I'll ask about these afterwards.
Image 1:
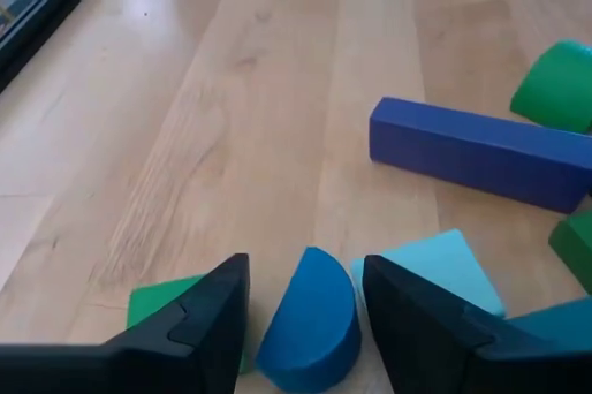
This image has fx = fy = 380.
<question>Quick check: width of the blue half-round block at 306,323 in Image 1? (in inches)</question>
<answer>1.0 in</answer>
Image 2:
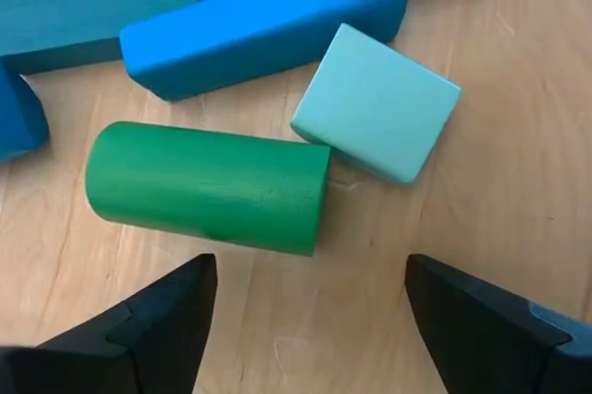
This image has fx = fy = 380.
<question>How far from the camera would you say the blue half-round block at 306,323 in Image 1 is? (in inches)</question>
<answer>3.9 in</answer>
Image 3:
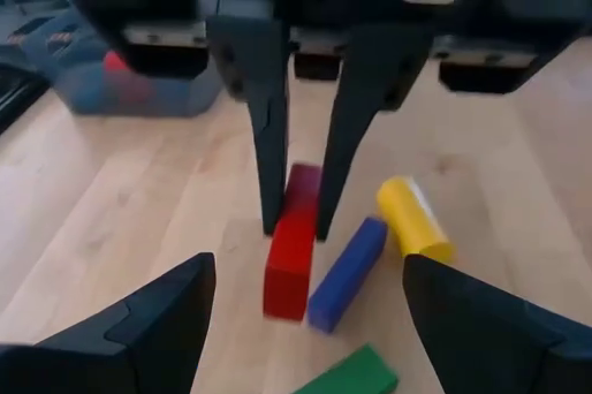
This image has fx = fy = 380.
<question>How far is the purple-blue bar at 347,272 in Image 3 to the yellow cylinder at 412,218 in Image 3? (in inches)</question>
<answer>2.2 in</answer>
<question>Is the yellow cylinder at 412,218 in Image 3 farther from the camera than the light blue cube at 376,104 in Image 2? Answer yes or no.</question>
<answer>yes</answer>
